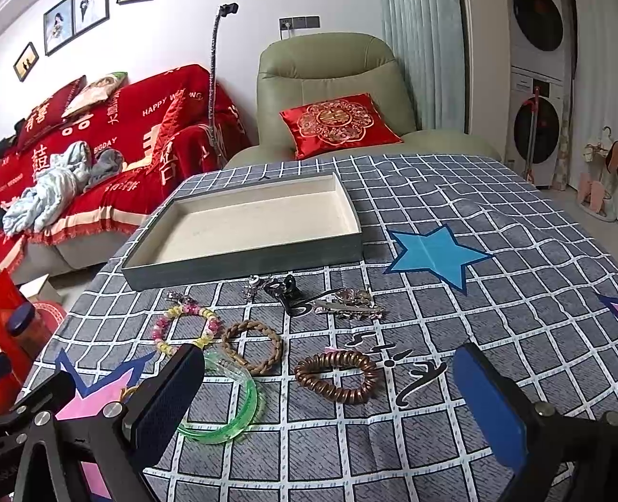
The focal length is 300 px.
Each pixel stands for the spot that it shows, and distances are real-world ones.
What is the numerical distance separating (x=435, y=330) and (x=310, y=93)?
1349 mm

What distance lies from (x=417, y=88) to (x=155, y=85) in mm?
1490

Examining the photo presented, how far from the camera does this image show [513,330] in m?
0.20

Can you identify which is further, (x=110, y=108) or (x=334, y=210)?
(x=110, y=108)

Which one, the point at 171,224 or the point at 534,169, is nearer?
the point at 171,224

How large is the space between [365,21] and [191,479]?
220.5 centimetres

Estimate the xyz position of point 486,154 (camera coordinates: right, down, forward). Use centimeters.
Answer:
(60.0, -34.0, 84.1)

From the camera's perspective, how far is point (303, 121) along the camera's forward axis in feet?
3.74

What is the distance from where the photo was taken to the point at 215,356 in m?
0.23

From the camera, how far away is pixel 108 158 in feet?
4.46

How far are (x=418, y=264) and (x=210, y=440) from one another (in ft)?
0.85

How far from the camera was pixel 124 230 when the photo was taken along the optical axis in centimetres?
111.1

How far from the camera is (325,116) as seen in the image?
1.11 metres

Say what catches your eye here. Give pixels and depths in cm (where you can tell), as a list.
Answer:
- black clip [290, 297]: 28.1 cm
- pink-and-yellow bead bracelet [187, 321]
- coiled brown hair tie [338, 376]
- green bangle [225, 407]
- braided brown band [252, 348]

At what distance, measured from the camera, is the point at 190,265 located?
307mm

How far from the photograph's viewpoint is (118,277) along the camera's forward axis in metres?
0.36

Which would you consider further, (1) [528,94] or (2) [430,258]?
(1) [528,94]

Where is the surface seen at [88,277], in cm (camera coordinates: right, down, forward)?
(-131.4, 13.8, 138.3)
